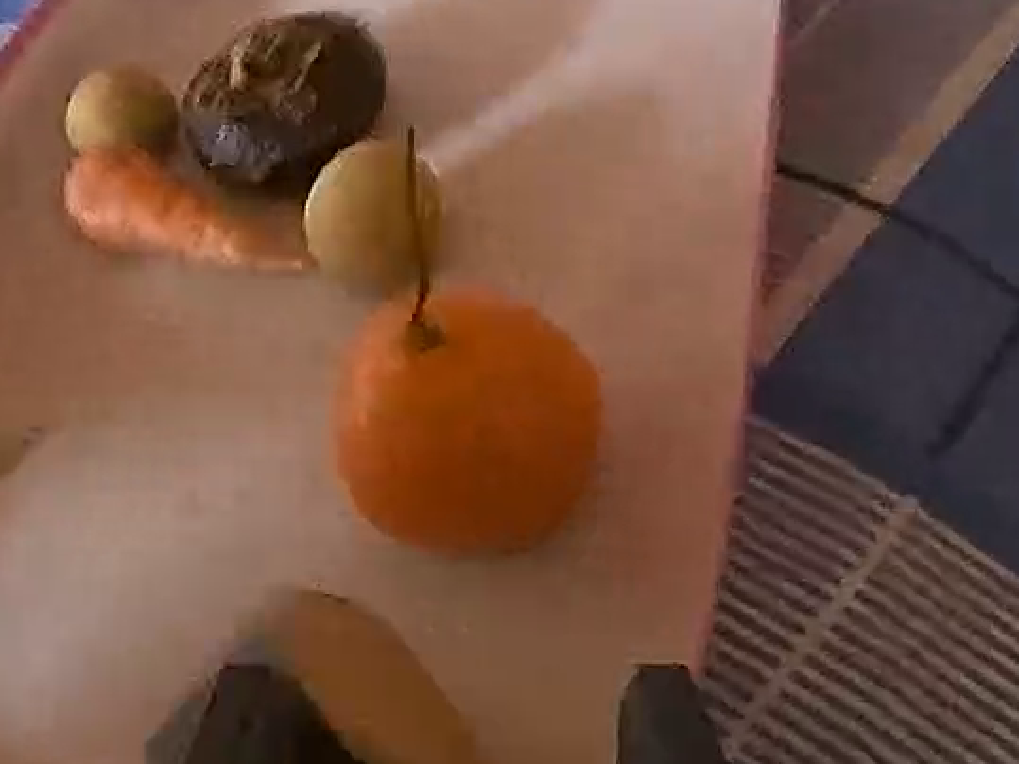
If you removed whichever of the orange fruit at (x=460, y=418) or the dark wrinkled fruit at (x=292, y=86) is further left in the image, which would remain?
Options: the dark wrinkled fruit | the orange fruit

the orange fruit

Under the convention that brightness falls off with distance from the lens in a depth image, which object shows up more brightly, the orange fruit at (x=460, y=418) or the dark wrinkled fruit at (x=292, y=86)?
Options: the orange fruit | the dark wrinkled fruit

the orange fruit

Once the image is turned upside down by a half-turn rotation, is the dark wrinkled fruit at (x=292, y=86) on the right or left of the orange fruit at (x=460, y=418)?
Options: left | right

right

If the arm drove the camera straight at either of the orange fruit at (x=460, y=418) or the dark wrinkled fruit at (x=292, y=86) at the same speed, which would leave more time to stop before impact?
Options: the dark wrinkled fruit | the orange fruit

the dark wrinkled fruit

